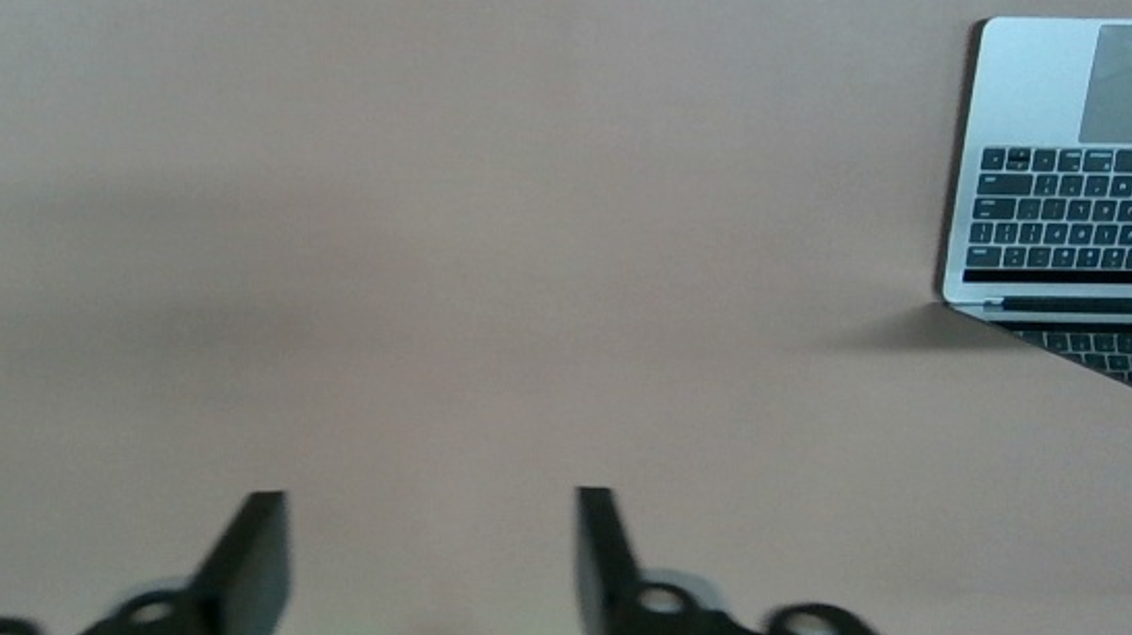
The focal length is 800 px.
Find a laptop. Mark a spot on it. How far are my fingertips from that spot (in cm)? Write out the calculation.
Where the fingertips would meet: at (432, 527), depth: about 16.4 cm
Laptop: at (1044, 199), depth: about 58.8 cm
Forward = object depth - fingertip depth = 58.8 - 16.4 = 42.4 cm
Right of the fingertips: about 42.6 cm
Down from the fingertips: about -8.0 cm
Straight-line distance = sqrt(forward^2 + right^2 + down^2) = sqrt(42.4^2 + 42.6^2 + (-8.0)^2) = 60.6 cm
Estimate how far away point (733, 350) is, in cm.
61.8
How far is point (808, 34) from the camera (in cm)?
56.5
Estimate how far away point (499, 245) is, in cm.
59.8
